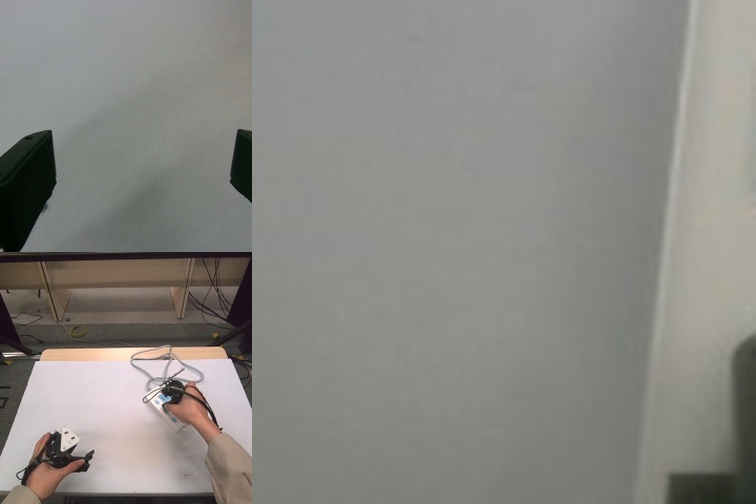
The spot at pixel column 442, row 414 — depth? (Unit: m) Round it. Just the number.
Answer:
0.15
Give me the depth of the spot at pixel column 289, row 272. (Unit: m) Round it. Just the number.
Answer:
0.15
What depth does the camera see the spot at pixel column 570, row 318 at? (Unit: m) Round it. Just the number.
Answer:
0.15
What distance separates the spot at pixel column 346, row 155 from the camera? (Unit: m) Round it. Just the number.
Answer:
0.16
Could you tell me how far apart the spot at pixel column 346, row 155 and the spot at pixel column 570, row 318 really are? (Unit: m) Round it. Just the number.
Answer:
0.04
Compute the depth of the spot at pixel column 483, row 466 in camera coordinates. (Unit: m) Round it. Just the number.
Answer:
0.14
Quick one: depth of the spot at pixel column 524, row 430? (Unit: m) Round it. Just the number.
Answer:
0.14
